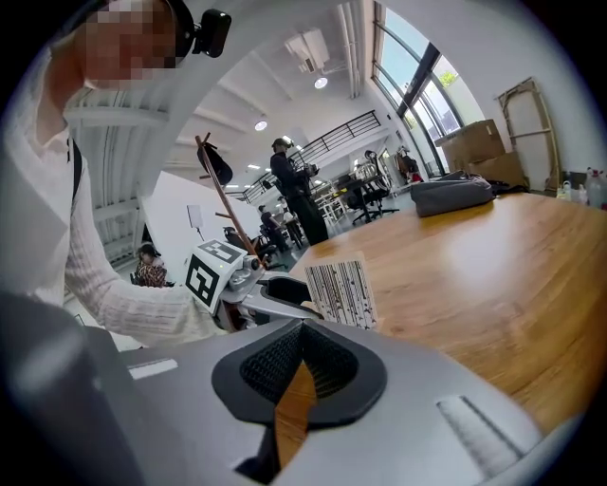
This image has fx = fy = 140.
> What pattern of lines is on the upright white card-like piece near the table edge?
Stripes
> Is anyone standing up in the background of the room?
Yes, a person in dark clothes is standing there.
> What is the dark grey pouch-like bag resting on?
The wooden table
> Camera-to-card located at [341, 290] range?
~0.16 m
